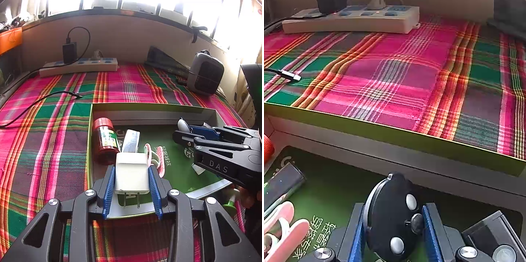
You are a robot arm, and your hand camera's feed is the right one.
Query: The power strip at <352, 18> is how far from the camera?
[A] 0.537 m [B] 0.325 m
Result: B
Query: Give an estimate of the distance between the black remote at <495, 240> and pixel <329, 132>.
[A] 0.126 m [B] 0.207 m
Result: A
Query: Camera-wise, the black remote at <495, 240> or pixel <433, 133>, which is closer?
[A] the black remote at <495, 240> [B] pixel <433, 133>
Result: A
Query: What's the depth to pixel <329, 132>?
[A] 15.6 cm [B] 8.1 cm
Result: A
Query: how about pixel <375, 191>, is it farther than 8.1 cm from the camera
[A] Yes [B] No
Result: A
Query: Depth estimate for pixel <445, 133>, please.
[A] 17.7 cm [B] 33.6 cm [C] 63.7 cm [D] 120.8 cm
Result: A
